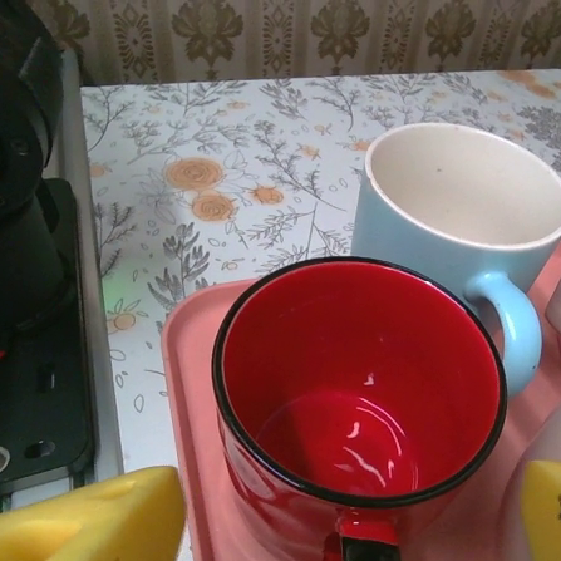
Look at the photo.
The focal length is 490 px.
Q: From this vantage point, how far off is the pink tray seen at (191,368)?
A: 23.2 cm
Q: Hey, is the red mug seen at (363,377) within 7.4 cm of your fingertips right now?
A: nope
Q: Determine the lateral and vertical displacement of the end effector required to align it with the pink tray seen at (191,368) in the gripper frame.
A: left 7.4 cm, down 5.6 cm
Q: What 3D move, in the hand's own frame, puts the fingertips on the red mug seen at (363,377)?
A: right 0.6 cm, down 4.2 cm, forward 10.1 cm
